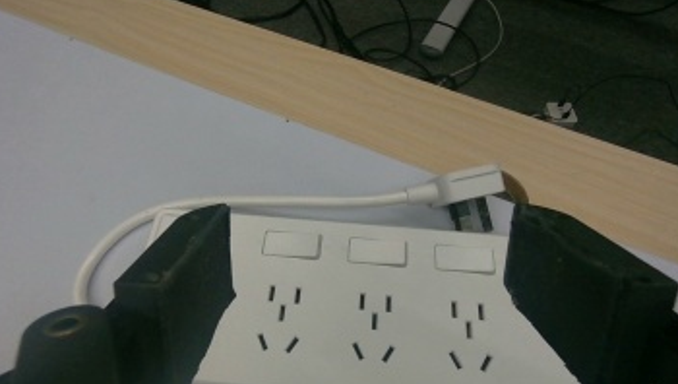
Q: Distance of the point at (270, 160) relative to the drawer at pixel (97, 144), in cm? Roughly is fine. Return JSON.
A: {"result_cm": null}
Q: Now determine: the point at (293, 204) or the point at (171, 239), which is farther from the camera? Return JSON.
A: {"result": "point at (293, 204)"}
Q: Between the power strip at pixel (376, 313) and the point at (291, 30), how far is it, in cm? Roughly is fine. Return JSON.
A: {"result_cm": 131}
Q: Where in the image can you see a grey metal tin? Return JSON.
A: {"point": null}
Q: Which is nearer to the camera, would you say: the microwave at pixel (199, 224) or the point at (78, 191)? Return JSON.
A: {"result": null}
